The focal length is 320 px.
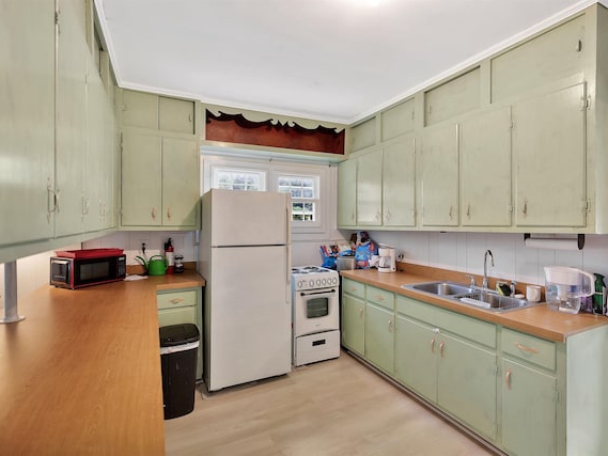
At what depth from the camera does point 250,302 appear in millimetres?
2931

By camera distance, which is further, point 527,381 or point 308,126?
point 308,126

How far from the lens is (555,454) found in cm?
173

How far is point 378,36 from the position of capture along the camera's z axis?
85.9 inches

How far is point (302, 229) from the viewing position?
408 cm

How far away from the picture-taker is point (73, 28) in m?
1.29

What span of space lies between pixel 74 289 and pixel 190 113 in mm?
1914

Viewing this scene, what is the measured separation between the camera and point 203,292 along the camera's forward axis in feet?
9.95

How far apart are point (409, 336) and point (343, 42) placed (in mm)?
2353

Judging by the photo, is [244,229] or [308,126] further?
[308,126]

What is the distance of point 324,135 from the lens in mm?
3977

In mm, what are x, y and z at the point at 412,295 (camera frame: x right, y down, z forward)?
(901, 557, 2652)

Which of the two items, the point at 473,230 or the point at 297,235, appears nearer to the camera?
the point at 473,230

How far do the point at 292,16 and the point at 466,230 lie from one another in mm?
1967

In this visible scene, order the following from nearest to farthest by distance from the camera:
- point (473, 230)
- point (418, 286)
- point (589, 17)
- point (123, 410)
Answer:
point (123, 410), point (589, 17), point (473, 230), point (418, 286)

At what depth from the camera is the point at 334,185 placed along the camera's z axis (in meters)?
4.27

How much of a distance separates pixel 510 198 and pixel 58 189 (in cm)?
252

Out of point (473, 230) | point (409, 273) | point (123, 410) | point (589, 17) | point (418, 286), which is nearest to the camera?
point (123, 410)

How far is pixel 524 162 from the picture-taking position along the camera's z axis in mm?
2114

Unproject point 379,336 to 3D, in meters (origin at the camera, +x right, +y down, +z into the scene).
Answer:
(0.73, 1.04, 3.07)

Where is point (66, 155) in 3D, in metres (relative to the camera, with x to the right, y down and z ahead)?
(-0.89, -0.27, 1.21)

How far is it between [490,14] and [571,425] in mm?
2382

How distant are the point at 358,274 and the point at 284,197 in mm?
1169
